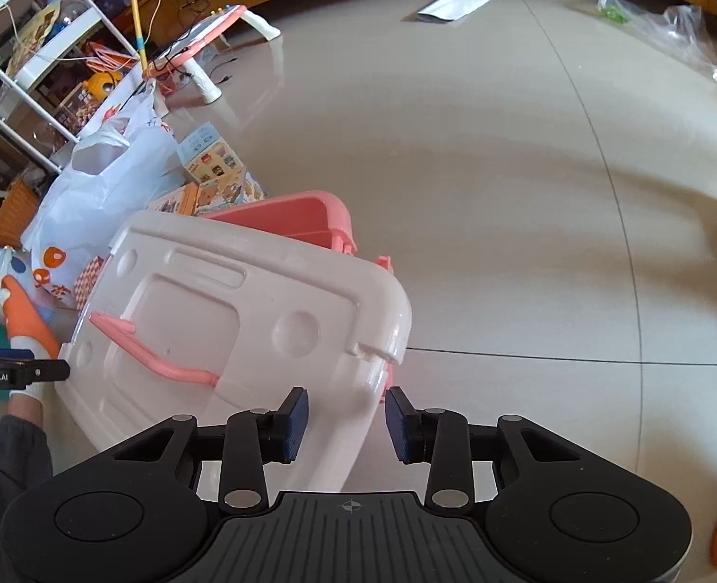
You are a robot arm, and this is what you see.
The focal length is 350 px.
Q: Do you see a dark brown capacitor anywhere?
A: No
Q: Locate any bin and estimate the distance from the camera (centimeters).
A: (293, 218), 26 cm
